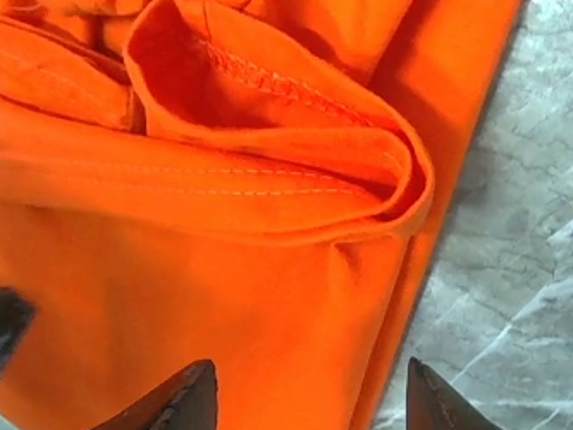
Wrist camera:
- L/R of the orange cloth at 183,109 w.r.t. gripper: left
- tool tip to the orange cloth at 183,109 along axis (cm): 6.6
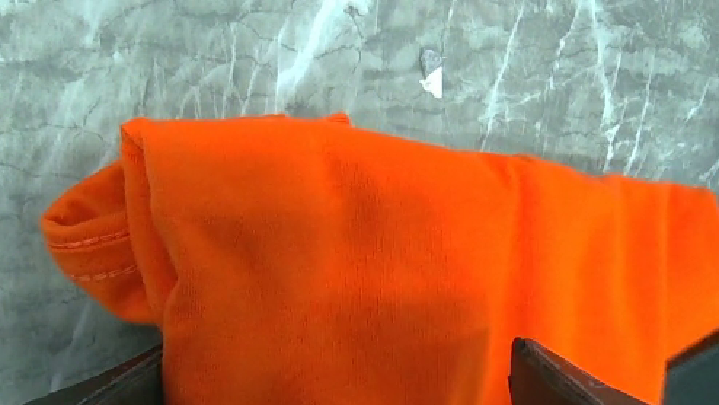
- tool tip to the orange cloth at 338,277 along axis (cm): 0.7
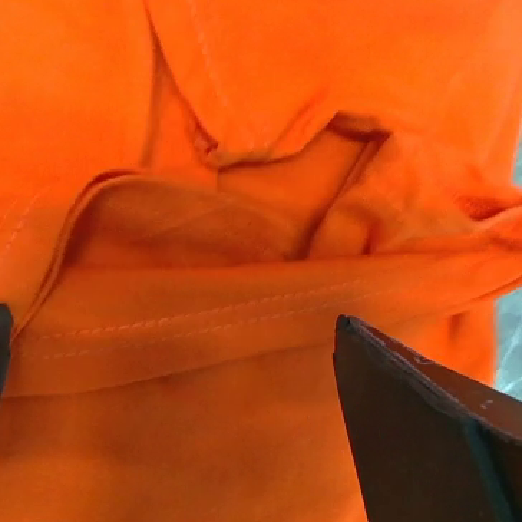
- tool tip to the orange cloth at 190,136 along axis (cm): 5.6
